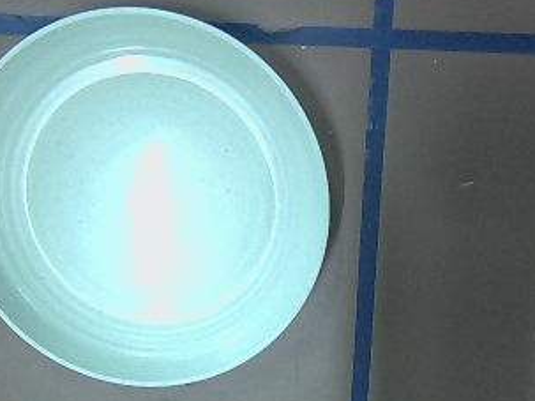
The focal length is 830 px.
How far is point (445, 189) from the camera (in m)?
0.445
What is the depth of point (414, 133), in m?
0.437
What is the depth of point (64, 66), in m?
0.417
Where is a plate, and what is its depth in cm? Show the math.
Location: (140, 205)
Opposite edges: (2, 59), (276, 334)
Size in pixels = sqrt((276 - 2)^2 + (334 - 59)^2) = 388 px
Actual size: about 19.6 cm
Depth = focal length * actual size / size in pixels = 830 * 19.6 / 388 = 41.9 cm
